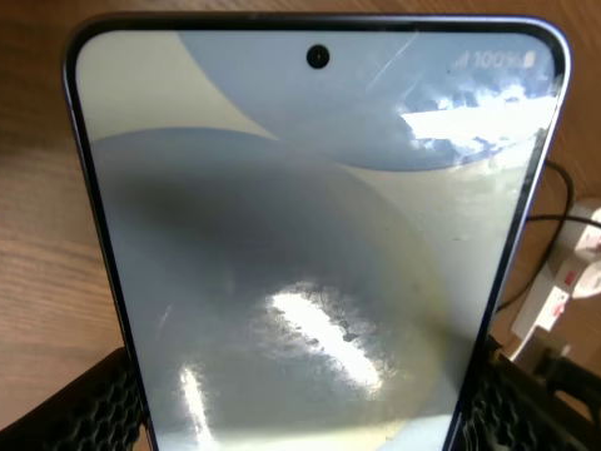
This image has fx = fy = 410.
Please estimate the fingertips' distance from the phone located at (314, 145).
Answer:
Roughly 55 millimetres.
